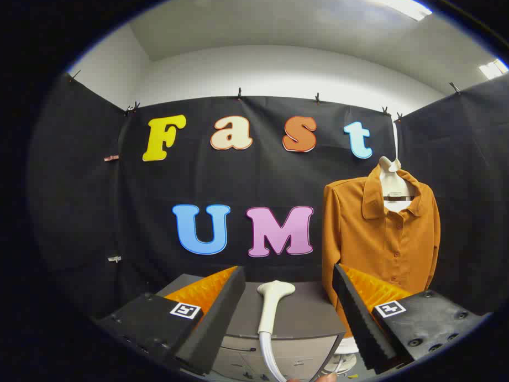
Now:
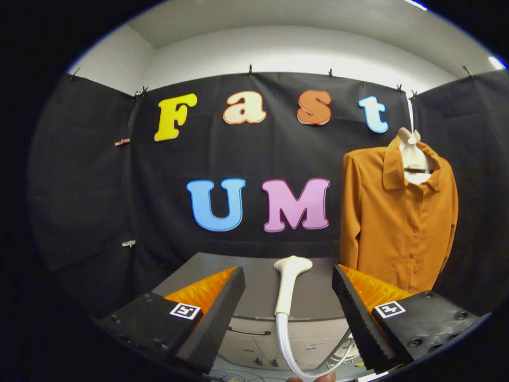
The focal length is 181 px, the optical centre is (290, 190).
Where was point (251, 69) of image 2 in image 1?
[240, 93]
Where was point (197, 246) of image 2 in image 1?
[182, 268]
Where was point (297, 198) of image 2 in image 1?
[281, 225]
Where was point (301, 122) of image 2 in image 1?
[286, 149]
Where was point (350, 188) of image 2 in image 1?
[330, 218]
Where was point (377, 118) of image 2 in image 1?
[361, 144]
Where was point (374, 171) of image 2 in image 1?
[353, 201]
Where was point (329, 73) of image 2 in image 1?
[316, 97]
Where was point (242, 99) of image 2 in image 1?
[229, 124]
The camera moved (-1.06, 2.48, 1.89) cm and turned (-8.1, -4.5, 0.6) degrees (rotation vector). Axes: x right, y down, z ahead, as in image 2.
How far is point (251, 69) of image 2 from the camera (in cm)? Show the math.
Same point in image 1: (240, 93)
Lens distortion: too large to triangulate
Depth ≈ 85.2 cm
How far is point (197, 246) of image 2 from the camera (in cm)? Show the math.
Same point in image 1: (182, 268)
Lens distortion: too large to triangulate
Depth ≈ 91.7 cm
